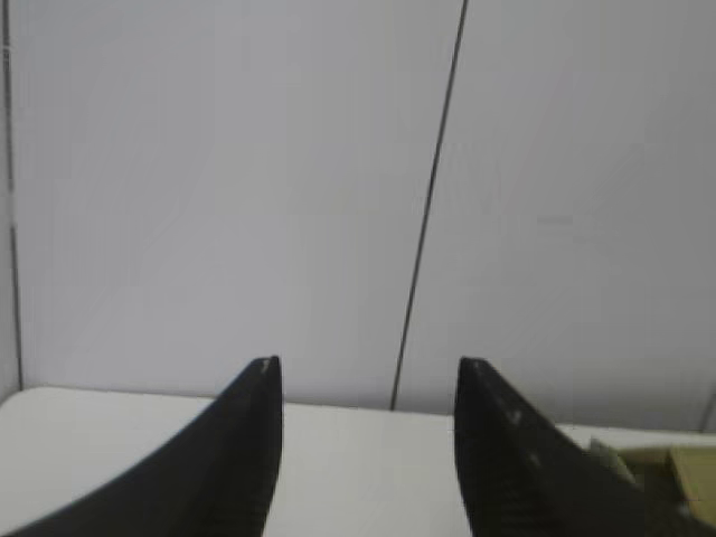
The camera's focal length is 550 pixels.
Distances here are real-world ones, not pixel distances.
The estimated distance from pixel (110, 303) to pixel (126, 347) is 5.3 centimetres.
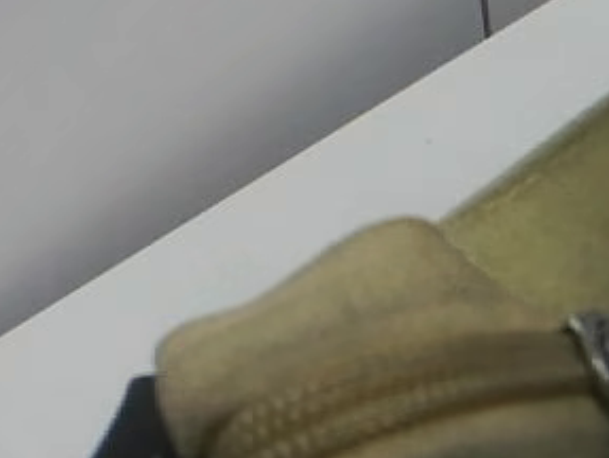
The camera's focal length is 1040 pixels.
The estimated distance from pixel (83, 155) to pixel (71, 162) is 0.8 centimetres.
